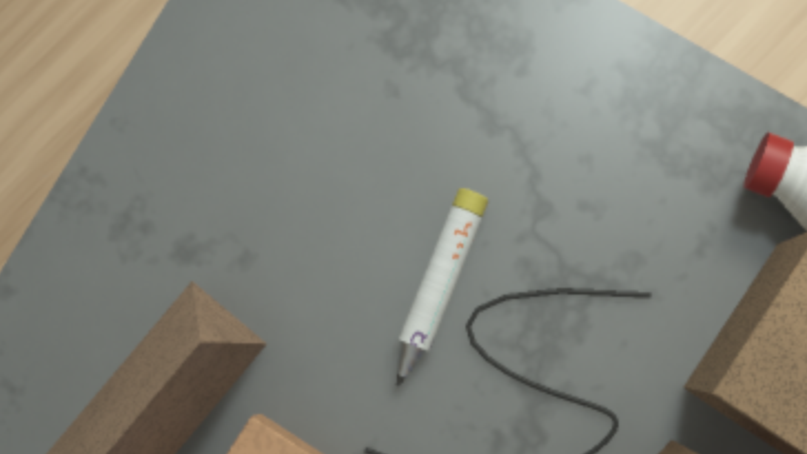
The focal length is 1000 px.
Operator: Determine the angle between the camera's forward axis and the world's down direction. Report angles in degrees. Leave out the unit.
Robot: 10
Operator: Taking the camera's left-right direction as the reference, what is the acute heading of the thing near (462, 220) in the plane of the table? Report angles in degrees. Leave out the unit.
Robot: 68
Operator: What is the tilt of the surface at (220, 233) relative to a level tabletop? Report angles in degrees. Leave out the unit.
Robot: 0
